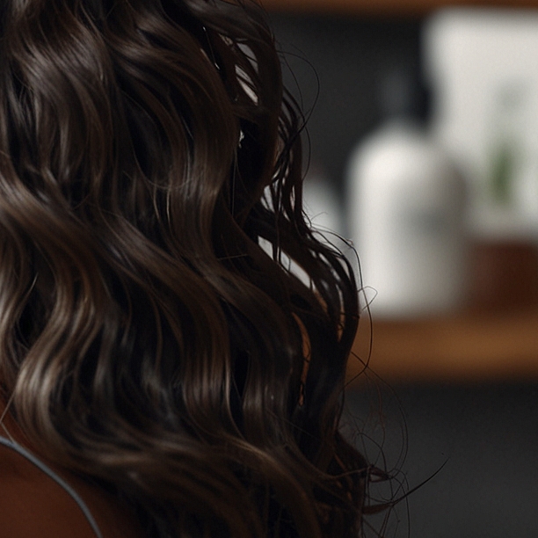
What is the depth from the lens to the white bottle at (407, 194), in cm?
146.9
